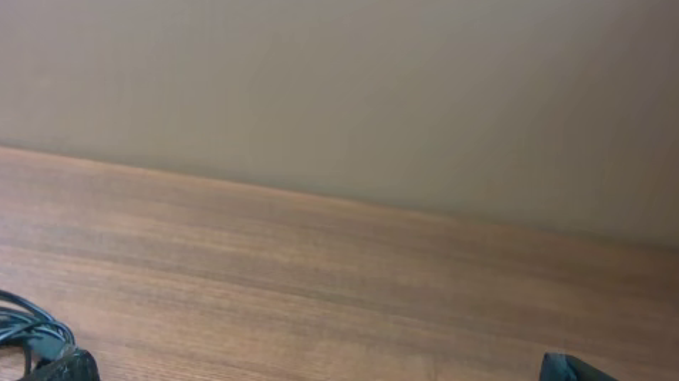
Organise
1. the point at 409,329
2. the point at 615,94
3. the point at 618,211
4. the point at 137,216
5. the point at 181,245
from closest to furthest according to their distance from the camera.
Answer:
the point at 409,329
the point at 181,245
the point at 137,216
the point at 615,94
the point at 618,211

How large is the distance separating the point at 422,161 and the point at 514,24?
196mm

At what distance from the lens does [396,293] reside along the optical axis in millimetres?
451

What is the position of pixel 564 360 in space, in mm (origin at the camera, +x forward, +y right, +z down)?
(90, 44, 33)

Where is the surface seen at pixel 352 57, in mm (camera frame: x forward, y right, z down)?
(576, 15, -164)

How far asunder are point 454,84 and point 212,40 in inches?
12.09

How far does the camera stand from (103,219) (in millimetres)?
500

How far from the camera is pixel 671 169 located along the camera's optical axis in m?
0.60

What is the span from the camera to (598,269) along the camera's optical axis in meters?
0.55

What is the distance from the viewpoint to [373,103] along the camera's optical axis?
598 millimetres

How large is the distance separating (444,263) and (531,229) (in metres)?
0.18

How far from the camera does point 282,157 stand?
63.7 cm

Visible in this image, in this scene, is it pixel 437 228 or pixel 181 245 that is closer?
pixel 181 245

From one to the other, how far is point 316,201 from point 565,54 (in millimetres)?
353

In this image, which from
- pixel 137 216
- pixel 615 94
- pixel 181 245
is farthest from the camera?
pixel 615 94

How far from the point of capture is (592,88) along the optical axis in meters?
0.57

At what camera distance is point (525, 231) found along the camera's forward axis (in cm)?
62.8

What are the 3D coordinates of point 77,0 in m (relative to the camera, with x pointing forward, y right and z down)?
(0.572, -0.328, -0.238)

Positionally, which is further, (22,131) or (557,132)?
(22,131)

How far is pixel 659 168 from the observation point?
60.5 centimetres

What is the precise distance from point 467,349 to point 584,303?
171mm
